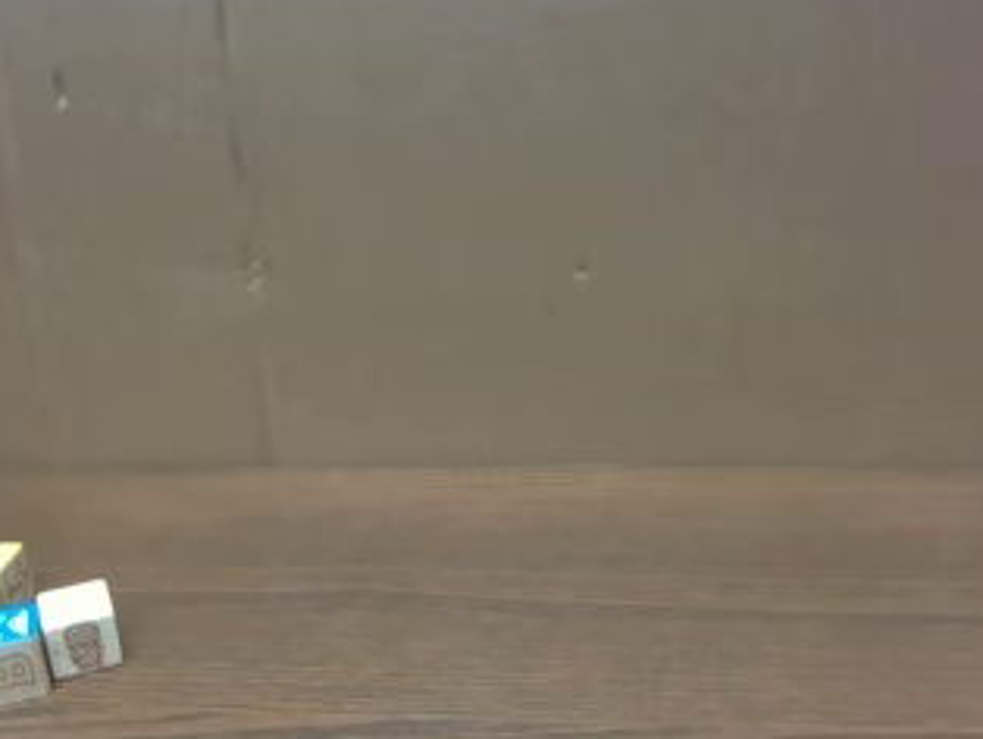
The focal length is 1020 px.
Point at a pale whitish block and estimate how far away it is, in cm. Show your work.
Location: (79, 615)
Opposite edges: (69, 586), (89, 671)
Apparent span = sqrt((89 - 69)^2 + (671 - 586)^2) = 87 px
Actual span: about 3.9 cm
Distance from the camera = focal length * actual span / apparent span = 1020 * 3.9 / 87 = 45.7 cm
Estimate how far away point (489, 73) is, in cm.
54.1
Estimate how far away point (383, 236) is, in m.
0.585
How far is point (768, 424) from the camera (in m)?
0.605
